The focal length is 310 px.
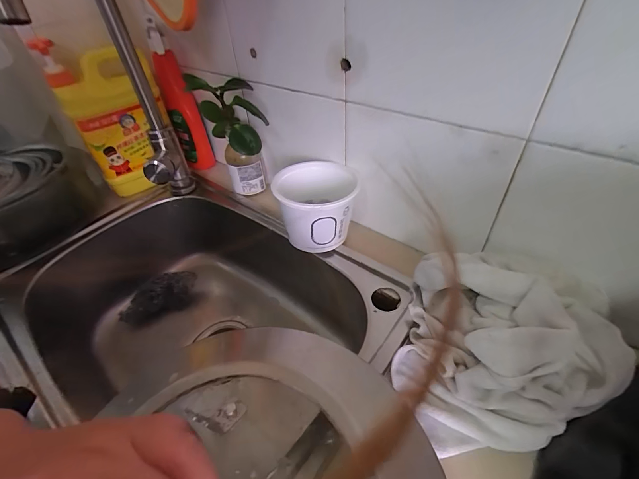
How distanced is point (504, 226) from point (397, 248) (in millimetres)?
137

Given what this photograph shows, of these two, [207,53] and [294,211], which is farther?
[207,53]

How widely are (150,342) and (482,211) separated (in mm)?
562

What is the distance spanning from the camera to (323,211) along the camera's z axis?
372mm

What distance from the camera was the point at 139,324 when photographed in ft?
1.818

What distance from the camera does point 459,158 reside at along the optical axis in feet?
1.107

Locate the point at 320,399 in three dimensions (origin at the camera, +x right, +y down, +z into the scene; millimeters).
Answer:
(0, 105, 205)

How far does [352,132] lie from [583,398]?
34.6 centimetres

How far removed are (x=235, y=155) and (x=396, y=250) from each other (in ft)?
0.992

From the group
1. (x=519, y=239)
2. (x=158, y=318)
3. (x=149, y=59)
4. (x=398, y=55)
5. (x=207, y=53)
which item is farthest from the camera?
(x=158, y=318)

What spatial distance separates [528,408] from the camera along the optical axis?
25.3 cm

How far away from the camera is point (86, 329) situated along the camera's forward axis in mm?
508

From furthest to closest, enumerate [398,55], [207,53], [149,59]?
1. [149,59]
2. [207,53]
3. [398,55]

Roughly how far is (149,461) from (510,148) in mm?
350

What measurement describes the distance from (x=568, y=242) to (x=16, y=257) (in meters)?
0.712

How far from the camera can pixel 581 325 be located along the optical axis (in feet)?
0.935

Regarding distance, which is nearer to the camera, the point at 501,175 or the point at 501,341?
the point at 501,341

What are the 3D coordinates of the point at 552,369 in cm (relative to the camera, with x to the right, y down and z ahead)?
(18.3, 10.3, 24.7)

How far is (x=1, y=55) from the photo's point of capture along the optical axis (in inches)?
16.22

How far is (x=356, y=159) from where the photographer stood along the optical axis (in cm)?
42.3

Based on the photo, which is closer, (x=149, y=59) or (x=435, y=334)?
(x=435, y=334)

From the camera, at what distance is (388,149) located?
0.385 meters

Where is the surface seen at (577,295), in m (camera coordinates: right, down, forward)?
(0.250, 0.054, 0.304)
